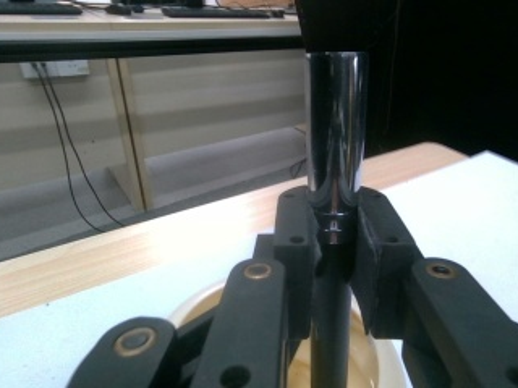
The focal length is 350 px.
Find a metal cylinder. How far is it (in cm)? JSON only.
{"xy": [337, 68], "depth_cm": 7.9}
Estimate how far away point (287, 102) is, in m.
1.657
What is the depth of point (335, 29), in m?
0.077
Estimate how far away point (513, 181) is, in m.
0.474
